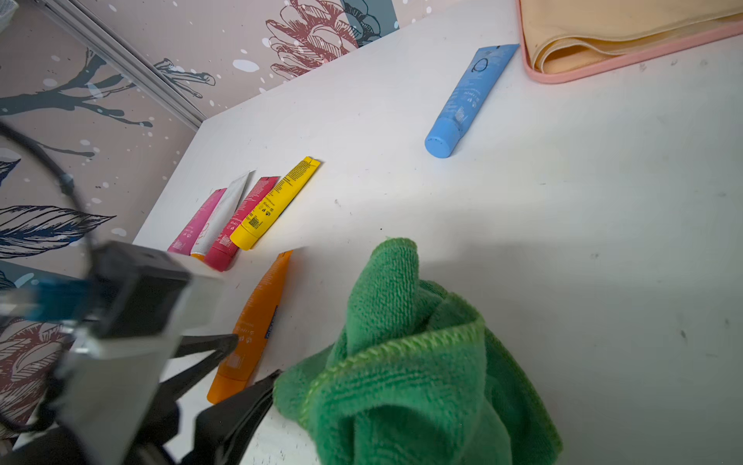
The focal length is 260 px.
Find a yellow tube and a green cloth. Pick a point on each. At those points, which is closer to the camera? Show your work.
Yellow tube: at (246, 235), depth ≈ 31.1 cm
Green cloth: at (419, 391), depth ≈ 5.8 cm
Comparison: 5.8 < 31.1
Closer to the camera: green cloth
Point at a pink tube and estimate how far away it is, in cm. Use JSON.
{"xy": [192, 228], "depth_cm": 41.6}
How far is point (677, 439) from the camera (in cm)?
12.1
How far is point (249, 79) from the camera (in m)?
0.571
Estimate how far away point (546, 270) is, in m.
0.165
